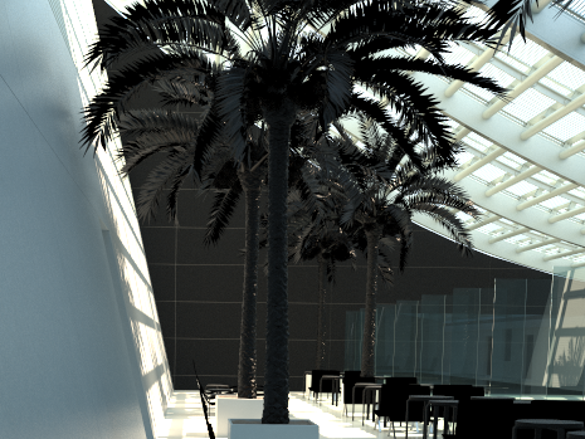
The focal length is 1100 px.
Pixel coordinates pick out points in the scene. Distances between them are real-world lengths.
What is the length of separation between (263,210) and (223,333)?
14.1ft

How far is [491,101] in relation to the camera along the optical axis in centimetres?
2581

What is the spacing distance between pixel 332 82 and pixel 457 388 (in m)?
8.94

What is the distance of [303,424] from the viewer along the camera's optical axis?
41.9 ft

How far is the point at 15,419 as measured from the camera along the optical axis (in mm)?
4716

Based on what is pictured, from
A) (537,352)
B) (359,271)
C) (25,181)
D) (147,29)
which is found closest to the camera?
(25,181)

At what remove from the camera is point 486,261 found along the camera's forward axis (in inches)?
1510

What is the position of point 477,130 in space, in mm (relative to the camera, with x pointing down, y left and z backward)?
(-1829, -4007, -25703)

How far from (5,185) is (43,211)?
170 cm

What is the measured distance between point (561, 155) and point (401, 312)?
488 cm

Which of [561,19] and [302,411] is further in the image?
[302,411]

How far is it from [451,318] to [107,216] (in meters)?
9.01

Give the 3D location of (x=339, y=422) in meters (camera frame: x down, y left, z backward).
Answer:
(4.07, -0.99, -22.35)

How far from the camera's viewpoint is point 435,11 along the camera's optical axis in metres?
13.9

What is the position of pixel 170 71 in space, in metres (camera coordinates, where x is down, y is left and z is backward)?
(-1.58, 1.35, -12.69)

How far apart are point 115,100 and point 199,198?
2522 centimetres

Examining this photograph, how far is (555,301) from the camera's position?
15.5 metres

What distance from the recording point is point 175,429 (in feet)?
64.1

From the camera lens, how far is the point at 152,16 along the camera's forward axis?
1418 centimetres

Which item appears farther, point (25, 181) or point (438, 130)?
point (438, 130)

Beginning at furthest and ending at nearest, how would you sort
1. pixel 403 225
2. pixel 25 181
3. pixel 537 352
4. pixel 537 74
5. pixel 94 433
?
pixel 403 225
pixel 537 74
pixel 537 352
pixel 94 433
pixel 25 181

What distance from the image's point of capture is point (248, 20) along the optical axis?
13560mm

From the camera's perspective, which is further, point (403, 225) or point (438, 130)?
point (403, 225)
